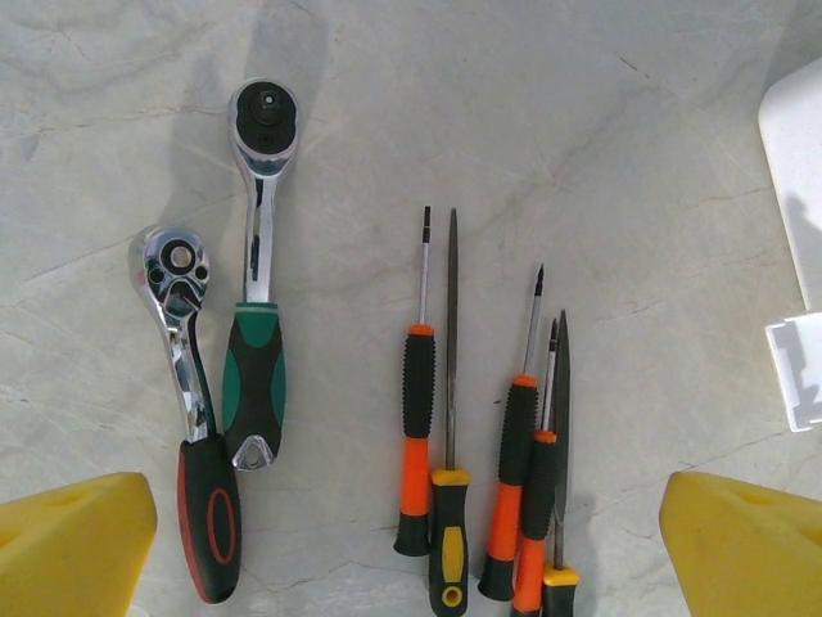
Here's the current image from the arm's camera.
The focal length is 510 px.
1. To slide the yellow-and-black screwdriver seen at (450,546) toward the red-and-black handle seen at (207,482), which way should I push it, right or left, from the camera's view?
left
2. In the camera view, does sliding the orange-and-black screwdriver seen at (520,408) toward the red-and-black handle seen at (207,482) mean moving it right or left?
left
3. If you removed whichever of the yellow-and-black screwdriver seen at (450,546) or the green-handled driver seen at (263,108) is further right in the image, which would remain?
the green-handled driver
